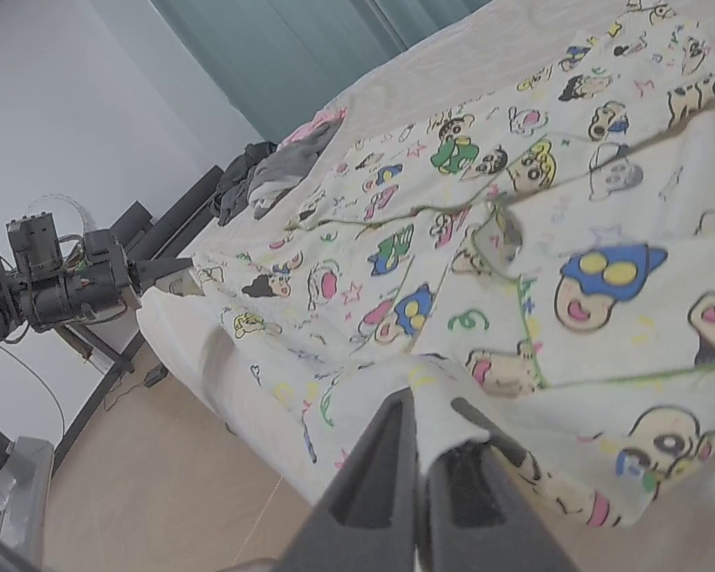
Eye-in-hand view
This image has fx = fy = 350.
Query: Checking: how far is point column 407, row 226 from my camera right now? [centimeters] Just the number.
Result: 32.0
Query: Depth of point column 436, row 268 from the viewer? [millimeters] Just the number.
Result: 254
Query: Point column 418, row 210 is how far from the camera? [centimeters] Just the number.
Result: 32.1
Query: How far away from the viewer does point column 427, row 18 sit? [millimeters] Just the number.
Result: 1405
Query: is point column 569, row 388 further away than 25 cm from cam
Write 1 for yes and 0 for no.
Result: 0
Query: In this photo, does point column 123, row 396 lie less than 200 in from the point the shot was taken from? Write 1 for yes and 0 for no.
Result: 1
